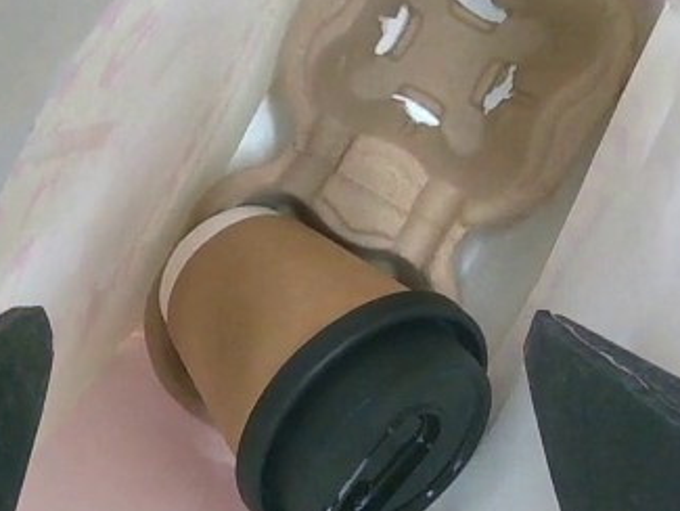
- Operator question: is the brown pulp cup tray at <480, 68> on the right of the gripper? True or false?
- true
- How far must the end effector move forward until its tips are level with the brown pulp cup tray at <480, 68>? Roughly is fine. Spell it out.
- one hundred forty-two millimetres
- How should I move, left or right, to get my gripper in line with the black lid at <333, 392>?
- right
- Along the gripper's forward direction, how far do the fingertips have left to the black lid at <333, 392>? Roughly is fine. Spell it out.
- twenty-six millimetres
